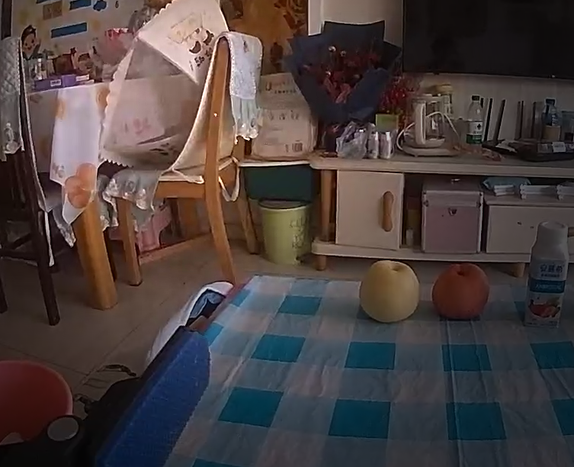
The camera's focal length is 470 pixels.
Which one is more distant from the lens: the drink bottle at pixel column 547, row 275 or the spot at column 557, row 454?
The drink bottle at pixel column 547, row 275.
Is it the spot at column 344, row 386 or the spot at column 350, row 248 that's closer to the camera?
The spot at column 344, row 386.
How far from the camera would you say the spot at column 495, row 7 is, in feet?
Roughly 5.0 feet.
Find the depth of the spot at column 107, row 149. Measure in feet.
Roughly 5.1 feet.
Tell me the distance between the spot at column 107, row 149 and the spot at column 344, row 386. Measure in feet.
Roughly 4.5 feet.
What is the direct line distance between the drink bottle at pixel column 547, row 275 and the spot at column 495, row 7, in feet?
Roughly 4.8 feet.
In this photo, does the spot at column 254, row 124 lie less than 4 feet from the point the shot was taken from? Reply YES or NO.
NO.
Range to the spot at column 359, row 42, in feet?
Roughly 5.6 feet.
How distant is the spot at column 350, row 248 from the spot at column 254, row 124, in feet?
Roughly 1.9 feet.
